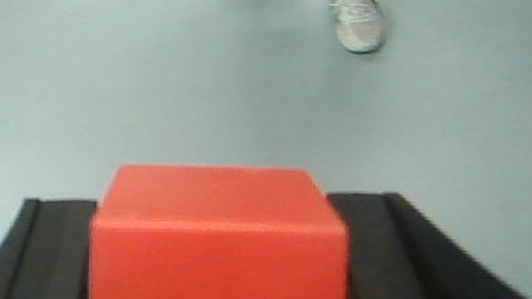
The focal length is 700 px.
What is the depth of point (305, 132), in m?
1.31
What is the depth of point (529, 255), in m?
1.12
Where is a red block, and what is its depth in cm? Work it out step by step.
Position in the image: (217, 263)
Opposite edges: (89, 289), (346, 289)
Span in the image = 346 - 89 = 257 px
Real span ≈ 3.3 cm
Depth = focal length · real span / span in the image = 700 · 3.3 / 257 = 9.0 cm
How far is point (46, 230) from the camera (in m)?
0.11
